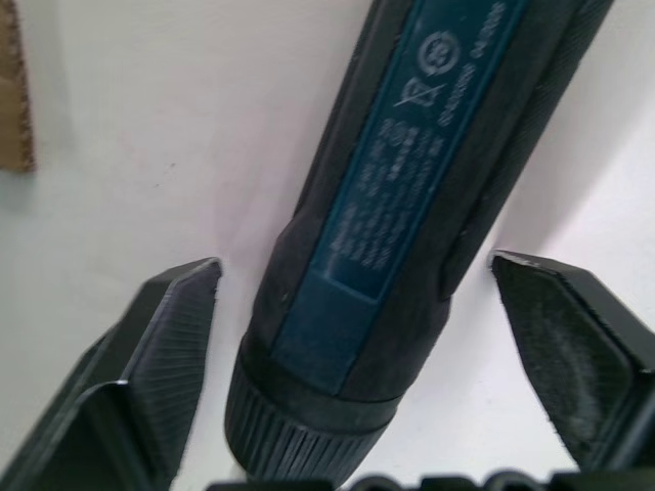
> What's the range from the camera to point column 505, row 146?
67 mm
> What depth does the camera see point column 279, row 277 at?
79 mm
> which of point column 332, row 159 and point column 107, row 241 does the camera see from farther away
point column 107, row 241
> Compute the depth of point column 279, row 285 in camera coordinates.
79 mm
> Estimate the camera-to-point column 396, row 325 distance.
74 mm
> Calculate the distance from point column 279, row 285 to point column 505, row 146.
48 mm
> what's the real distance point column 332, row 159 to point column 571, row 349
54 mm
